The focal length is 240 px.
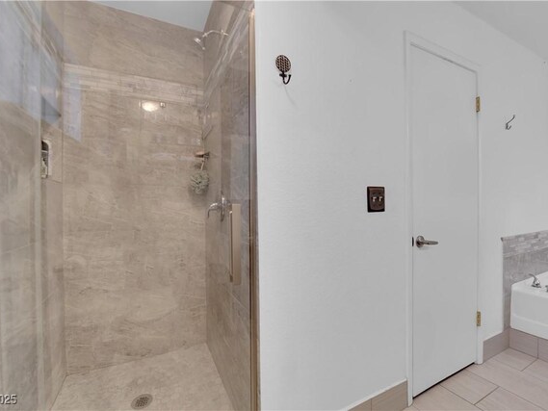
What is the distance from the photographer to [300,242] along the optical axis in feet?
3.67

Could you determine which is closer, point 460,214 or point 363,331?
point 363,331

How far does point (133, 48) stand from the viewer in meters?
1.60

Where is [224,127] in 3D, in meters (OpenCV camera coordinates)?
(-0.29, -0.45, 1.40)

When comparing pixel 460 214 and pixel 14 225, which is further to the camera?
pixel 460 214

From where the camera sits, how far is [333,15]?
121 cm

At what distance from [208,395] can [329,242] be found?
1.17 m

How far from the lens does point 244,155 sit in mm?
1148

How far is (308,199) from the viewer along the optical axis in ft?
3.74

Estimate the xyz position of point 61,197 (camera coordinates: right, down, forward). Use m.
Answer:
(-1.29, -0.05, 1.45)

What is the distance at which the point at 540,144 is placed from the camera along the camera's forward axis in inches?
92.6

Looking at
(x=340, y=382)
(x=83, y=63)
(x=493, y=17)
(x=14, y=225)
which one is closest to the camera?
(x=14, y=225)

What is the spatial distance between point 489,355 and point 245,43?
2734 mm

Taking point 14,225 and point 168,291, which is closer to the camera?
point 14,225

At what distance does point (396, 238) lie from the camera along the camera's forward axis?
1401 millimetres

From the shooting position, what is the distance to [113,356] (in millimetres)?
1586

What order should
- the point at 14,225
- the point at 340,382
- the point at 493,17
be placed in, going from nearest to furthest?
the point at 14,225 → the point at 340,382 → the point at 493,17

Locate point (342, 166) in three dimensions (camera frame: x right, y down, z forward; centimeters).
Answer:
(35, -20, 123)

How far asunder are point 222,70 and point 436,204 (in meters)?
1.56

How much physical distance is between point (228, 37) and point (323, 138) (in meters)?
0.78

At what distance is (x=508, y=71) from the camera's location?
204 centimetres

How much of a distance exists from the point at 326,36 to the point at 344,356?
5.27 feet

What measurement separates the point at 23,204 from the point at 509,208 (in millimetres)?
3260
